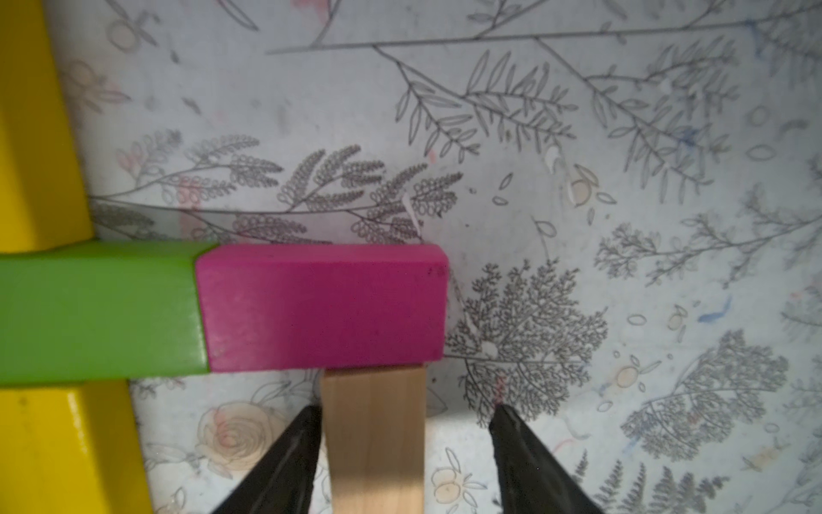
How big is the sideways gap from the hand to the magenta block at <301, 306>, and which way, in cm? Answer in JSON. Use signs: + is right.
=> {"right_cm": -2.7}
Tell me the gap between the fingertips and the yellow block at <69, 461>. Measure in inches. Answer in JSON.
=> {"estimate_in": 3.6}
